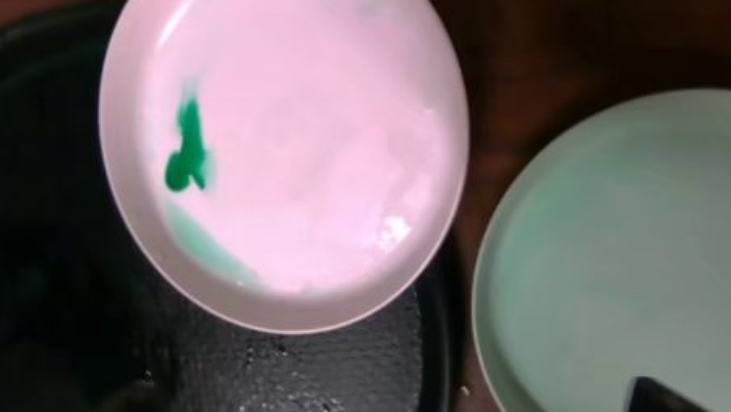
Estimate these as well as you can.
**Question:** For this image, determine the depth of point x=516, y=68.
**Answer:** 258 millimeters

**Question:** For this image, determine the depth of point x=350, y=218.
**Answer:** 261 millimeters

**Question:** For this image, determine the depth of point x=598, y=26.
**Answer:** 251 millimeters

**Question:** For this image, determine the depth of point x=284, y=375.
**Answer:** 274 millimeters

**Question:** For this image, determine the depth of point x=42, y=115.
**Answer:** 304 millimeters

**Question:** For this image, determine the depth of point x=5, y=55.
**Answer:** 300 millimeters

